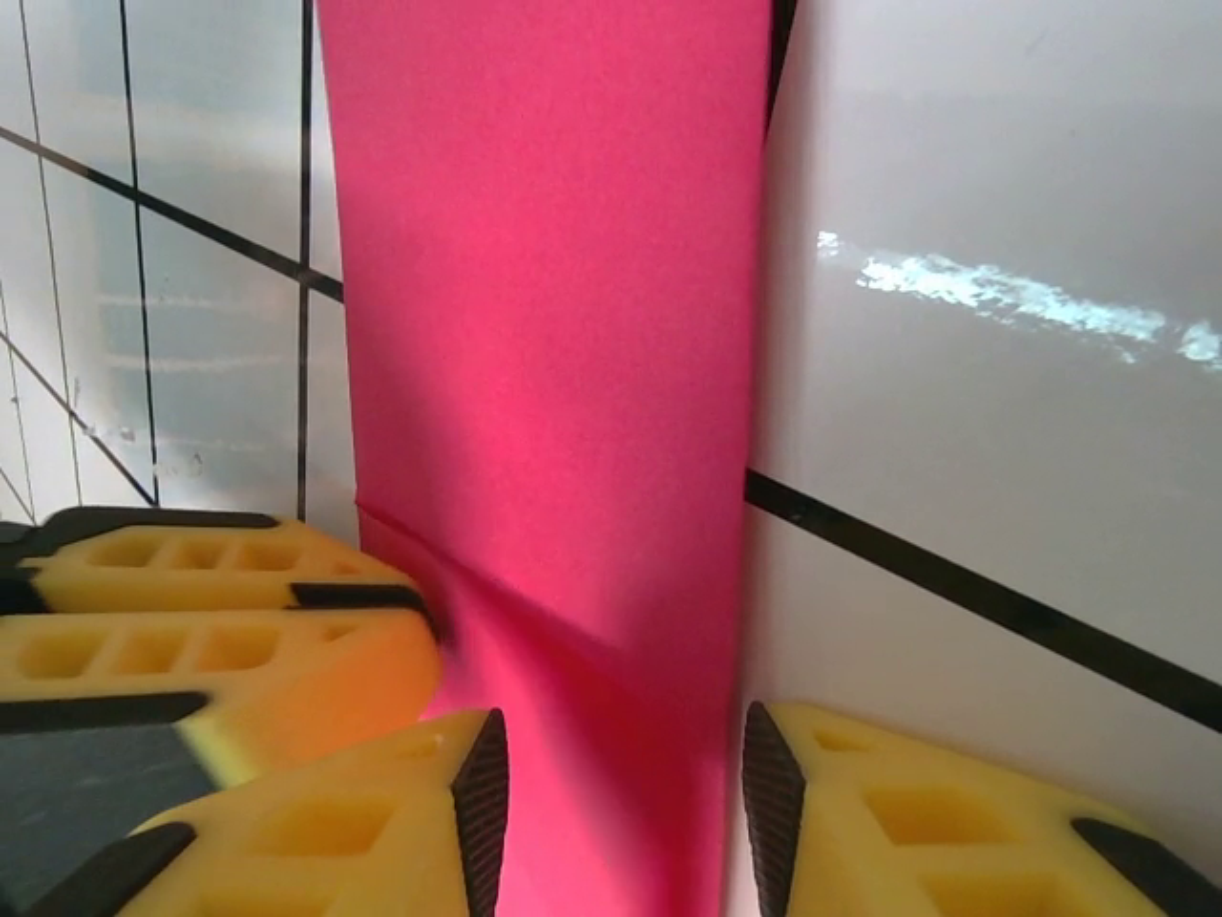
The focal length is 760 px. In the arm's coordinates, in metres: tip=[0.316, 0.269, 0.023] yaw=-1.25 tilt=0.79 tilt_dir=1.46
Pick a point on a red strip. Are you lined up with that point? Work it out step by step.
Red strip: at (573, 344)
Going straight down, the gripper lands at: (680, 713)
Gap right in the picture ≈ -0.015 m
Gap up in the picture ≈ 0.049 m
Picture right, in the arm's axes = (cos(yaw), sin(yaw)) = (cos(-1.25), sin(-1.25)) = (0.315, -0.949)
Picture up, in the arm's axes = (-sin(yaw), cos(yaw)) = (0.949, 0.315)
Move = gap right * picture right + gap up * picture up = -0.015 * (0.315, -0.949) + 0.049 * (0.949, 0.315) = (0.042, 0.030) m
Target = tip + move = (0.316, 0.269) + (0.042, 0.030) = (0.358, 0.299) m
Distance to move = sqrt(0.042^2 + 0.030^2) = 0.052 m
Lined up (within 0.02 m)? 0.052 >= 0.02, so no
